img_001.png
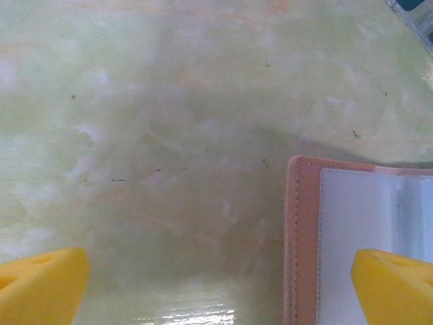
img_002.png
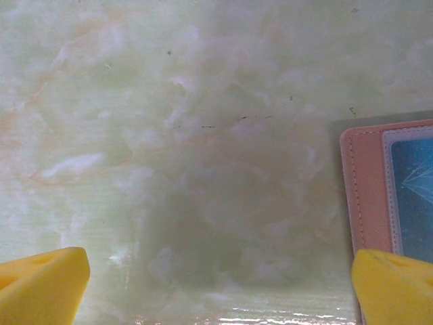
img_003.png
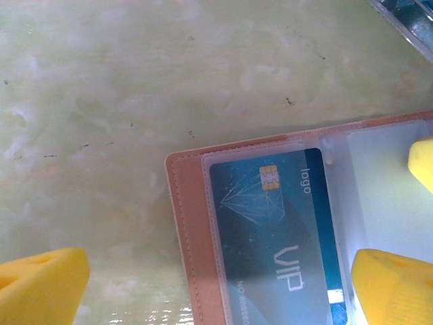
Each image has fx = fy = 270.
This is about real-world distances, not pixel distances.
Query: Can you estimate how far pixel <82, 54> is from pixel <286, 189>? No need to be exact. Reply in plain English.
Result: The vector from pixel <286, 189> to pixel <82, 54> has a length of 12 centimeters.
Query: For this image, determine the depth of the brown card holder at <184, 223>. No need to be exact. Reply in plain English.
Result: The camera is separated from the brown card holder at <184, 223> by 13 centimeters.
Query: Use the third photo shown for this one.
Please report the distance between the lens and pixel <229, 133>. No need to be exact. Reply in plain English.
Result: Measured from the camera, pixel <229, 133> is 13 centimeters away.
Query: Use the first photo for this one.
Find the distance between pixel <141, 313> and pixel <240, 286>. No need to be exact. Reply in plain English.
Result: The vector from pixel <141, 313> to pixel <240, 286> has a length of 5 centimeters.
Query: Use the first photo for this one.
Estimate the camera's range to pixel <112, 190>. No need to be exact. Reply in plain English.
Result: The distance between the lens and pixel <112, 190> is 11 centimeters.
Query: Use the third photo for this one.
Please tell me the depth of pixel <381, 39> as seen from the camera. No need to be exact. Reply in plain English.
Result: Seen from the camera, pixel <381, 39> lies at a depth of 14 centimeters.
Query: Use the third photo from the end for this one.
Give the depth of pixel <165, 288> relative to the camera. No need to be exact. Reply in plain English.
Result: The distance from the camera to pixel <165, 288> comes out to 12 centimeters.
